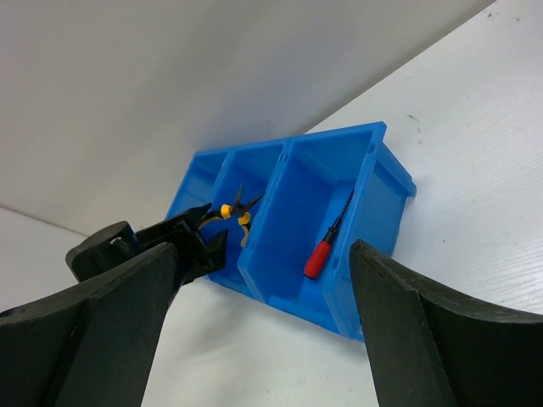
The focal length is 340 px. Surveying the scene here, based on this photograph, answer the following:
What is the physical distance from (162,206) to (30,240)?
33.1 cm

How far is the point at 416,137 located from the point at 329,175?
133 millimetres

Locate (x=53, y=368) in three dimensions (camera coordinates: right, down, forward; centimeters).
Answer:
(-4.5, 3.3, 6.8)

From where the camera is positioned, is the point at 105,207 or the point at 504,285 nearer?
the point at 504,285

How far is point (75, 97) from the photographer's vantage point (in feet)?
1.960

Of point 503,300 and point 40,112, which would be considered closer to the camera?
point 503,300

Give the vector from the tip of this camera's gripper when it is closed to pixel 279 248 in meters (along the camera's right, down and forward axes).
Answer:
(0.014, 0.039, 0.316)

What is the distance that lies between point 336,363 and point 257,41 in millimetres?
480

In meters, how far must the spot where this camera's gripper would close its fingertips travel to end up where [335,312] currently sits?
0.219

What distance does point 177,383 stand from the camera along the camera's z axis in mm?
603

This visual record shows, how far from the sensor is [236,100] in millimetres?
611

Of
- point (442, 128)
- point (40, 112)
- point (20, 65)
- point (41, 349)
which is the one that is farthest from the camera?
point (40, 112)

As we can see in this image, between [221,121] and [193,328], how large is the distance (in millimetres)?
404

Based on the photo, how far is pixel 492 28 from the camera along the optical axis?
46.2cm

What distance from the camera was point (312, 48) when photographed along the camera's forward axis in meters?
0.538

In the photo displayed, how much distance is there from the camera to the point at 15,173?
0.733 metres

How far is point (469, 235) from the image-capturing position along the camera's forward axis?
36.3 centimetres

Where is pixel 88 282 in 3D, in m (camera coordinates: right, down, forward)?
(-0.055, 0.023, 0.098)

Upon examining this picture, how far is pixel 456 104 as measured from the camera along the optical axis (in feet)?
1.464

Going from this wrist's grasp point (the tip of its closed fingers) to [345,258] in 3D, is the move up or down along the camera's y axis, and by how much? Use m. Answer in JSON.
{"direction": "down", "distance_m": 0.033}

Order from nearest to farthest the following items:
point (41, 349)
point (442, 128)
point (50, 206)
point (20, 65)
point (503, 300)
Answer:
point (41, 349)
point (503, 300)
point (442, 128)
point (20, 65)
point (50, 206)

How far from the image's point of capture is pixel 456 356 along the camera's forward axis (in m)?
0.063

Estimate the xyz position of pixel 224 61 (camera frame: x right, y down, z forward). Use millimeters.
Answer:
(-81, -240, 553)

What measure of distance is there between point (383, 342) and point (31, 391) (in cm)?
9.1

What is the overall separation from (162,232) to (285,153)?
7.87 inches

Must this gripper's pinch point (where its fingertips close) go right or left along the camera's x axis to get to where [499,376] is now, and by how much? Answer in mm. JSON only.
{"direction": "right", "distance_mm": 43}
